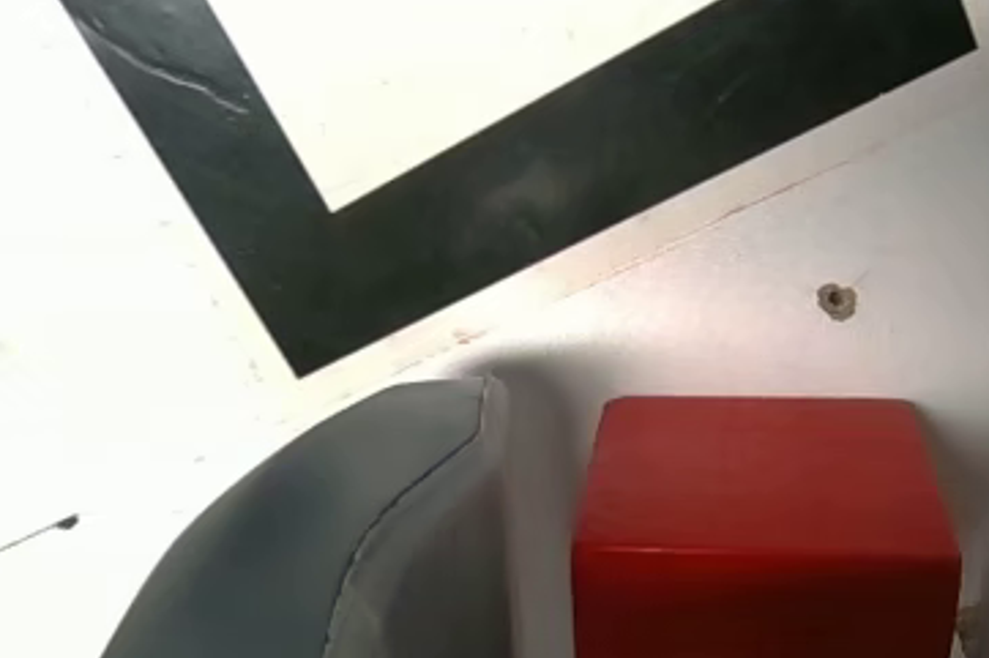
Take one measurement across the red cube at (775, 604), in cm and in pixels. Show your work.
True span ≈ 3.9 cm
Endpoints: (575, 604), (954, 604)
Apparent span = 954 - 575 = 379 px
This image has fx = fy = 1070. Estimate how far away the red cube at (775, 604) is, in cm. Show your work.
Depth = focal length × true span / apparent span = 1070 × 3.9 / 379 = 11.0 cm
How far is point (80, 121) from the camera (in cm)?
14.6
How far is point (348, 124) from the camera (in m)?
0.139
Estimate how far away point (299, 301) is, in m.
0.152
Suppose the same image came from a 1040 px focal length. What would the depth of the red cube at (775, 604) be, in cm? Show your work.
Depth = focal length × true span / apparent span = 1040 × 3.9 / 379 = 10.7 cm
